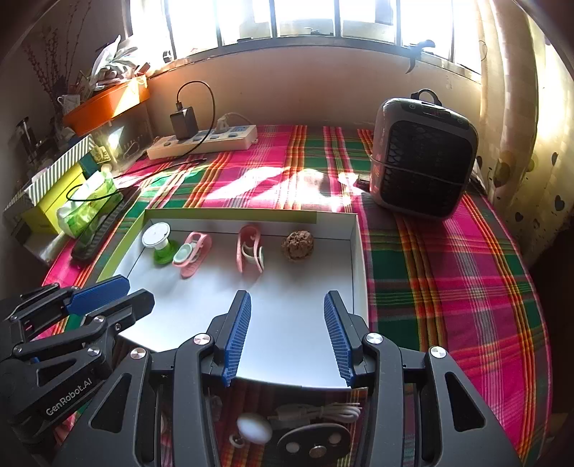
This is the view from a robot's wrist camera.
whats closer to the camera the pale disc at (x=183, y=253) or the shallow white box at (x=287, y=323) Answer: shallow white box
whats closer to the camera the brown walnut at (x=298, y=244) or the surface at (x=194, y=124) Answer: brown walnut at (x=298, y=244)
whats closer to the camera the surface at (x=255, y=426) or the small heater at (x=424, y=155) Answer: surface at (x=255, y=426)
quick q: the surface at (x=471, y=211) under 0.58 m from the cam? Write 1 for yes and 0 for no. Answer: 1
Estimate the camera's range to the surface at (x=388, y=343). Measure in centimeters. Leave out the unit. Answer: 7.3
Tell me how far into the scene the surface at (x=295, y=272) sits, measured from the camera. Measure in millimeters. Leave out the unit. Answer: 194
